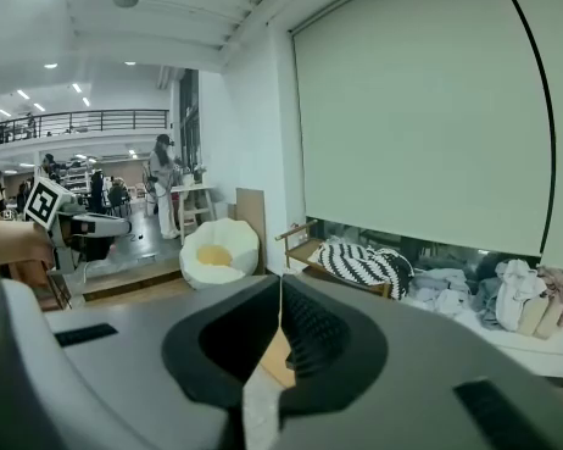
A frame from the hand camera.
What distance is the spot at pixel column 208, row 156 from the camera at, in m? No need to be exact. 2.99 m.
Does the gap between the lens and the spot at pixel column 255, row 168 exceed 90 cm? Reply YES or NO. YES.
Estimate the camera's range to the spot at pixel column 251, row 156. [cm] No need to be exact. 190 cm.
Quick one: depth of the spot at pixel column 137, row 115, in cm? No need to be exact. 488 cm.
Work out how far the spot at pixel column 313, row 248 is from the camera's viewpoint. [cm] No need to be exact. 132 cm.
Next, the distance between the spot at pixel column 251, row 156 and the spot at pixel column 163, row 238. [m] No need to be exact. 2.00 m.
